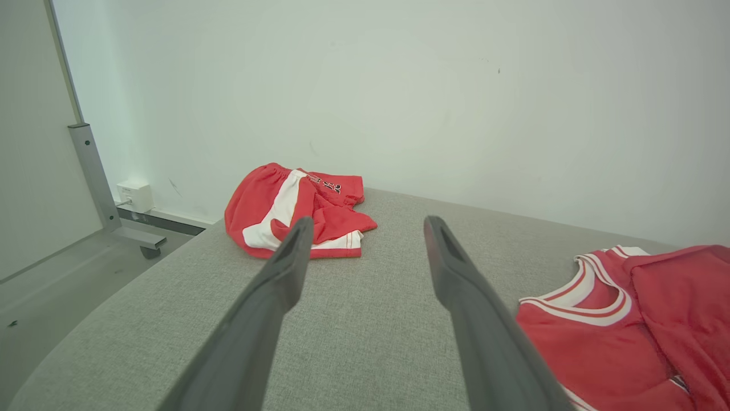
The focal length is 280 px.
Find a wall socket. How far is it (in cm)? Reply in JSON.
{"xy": [135, 192], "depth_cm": 84.7}
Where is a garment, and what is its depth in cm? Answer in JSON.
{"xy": [282, 194], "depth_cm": 39.3}
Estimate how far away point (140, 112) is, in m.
0.767
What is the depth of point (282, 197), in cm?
38.9
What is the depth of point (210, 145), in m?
0.763
